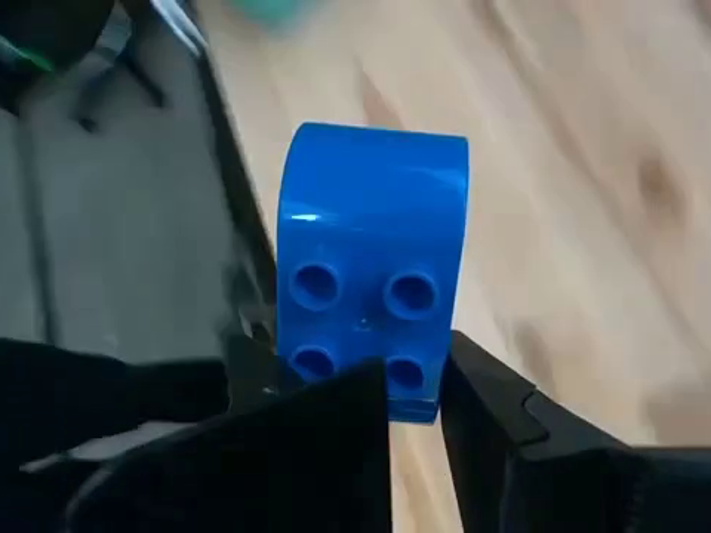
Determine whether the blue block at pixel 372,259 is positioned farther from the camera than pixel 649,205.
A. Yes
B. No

B.

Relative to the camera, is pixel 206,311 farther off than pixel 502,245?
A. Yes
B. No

A.

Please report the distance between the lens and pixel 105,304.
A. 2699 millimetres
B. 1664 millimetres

B.

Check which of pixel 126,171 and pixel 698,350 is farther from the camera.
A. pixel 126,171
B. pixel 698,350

A.

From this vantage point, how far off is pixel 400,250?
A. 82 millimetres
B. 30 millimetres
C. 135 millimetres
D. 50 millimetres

A.

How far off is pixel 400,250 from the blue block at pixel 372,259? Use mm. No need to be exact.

5 millimetres

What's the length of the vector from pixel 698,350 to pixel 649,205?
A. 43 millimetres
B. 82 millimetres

B.

